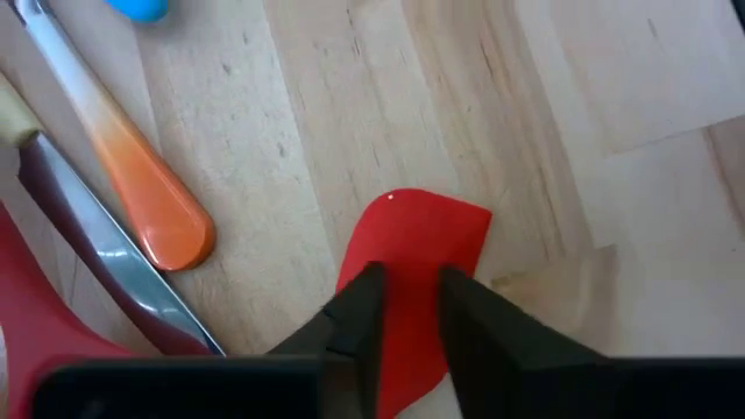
Ranking the objects by how close they appear to the image's bottom edge, closest first, does the red utensil @ <50, 341> rank above the orange-tipped utensil @ <169, 219>? yes
If the wrist turned the camera away from the red utensil @ <50, 341>, would it be turning right or left? right
Is a left pan the correct fix for the red utensil @ <50, 341> being off-centre? yes
